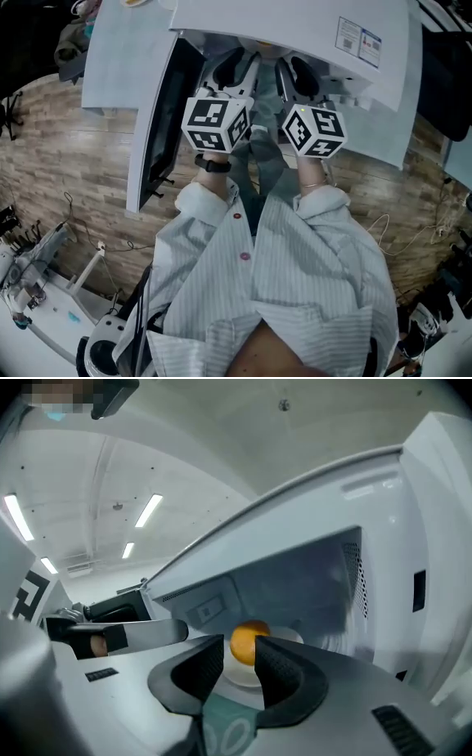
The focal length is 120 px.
> Is the distance from the camera to the point at (271, 608) smaller than the distance from the camera to the point at (191, 496)? Write 1 for yes and 0 for no.
1
> is the camera less than 0.24 m away from the point at (205, 564)
Write 1 for yes and 0 for no.
1
> What distance is the point at (280, 566) from the camera at?
around 0.321 m
> between the point at (248, 616) and the point at (180, 507) which is further from camera
the point at (180, 507)
> Find the depth of the point at (258, 588).
around 0.372 m
> Length of the straight line joining the point at (248, 616) and the point at (180, 507)?
around 4.047 m
